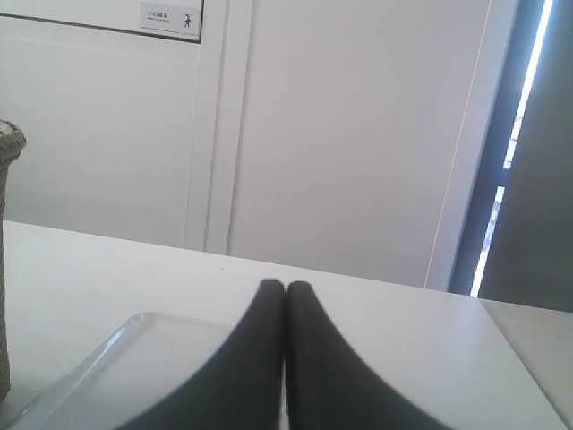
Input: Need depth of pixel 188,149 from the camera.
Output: 1029 mm.
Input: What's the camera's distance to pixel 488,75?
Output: 900 mm.
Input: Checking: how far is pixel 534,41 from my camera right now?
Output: 875 mm.
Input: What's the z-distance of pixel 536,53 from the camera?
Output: 874 mm.
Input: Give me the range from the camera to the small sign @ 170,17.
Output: 979 mm.
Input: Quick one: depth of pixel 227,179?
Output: 1027 mm.
